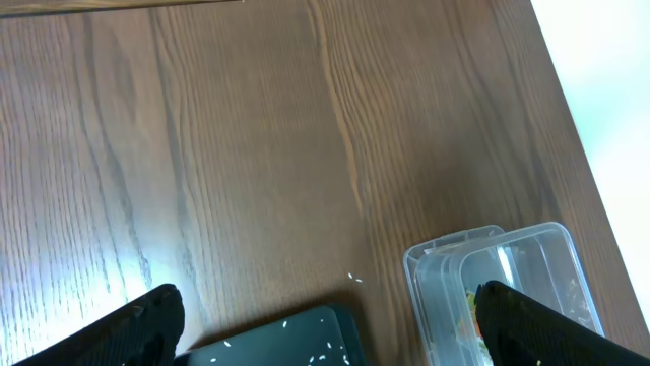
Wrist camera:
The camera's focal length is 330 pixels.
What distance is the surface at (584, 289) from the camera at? Looks like 0.320 m.
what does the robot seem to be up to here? it looks like it's clearing up or moving things around on a table, but the exact task isn't clear.
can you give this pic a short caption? gripper above a wooden tabletop
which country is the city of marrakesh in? marrakesh is in morocco.
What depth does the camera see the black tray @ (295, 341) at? That's 0.348 m.
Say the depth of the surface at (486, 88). Close to 0.461 m.
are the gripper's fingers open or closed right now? open, spread wide apart
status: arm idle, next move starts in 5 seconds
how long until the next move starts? the next move starts in 5 seconds.
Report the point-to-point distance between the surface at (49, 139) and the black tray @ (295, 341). About 0.334 m.
